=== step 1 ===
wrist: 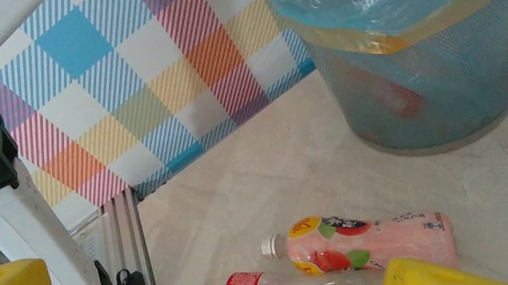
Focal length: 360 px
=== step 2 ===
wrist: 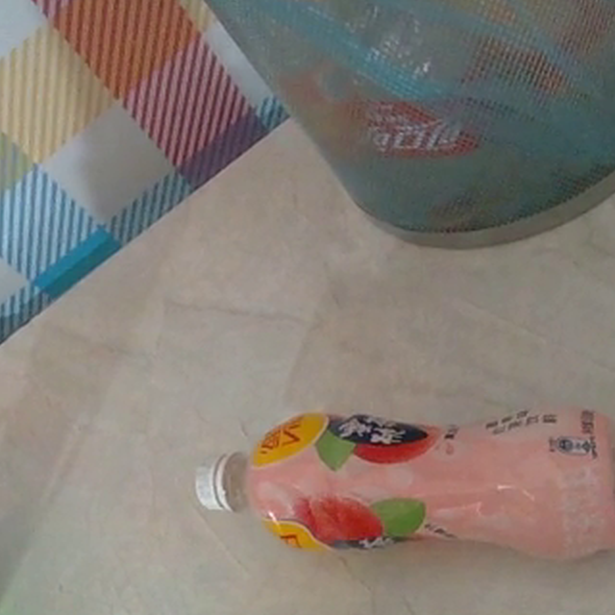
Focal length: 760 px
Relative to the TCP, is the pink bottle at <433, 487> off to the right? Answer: Yes.
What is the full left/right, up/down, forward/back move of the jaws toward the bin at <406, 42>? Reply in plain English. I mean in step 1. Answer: To get to the bin at <406, 42>: 6.6 inches to the right, 0.6 inches up and 9.8 inches forward.
